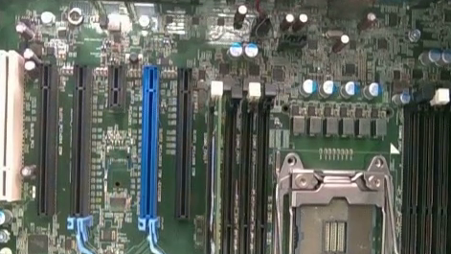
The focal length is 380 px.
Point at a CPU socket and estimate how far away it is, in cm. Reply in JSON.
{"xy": [335, 252], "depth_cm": 23.7}
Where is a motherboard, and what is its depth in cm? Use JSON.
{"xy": [171, 162], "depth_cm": 23.5}
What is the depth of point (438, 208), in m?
0.24
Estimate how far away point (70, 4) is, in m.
0.23
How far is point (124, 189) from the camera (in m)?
0.23
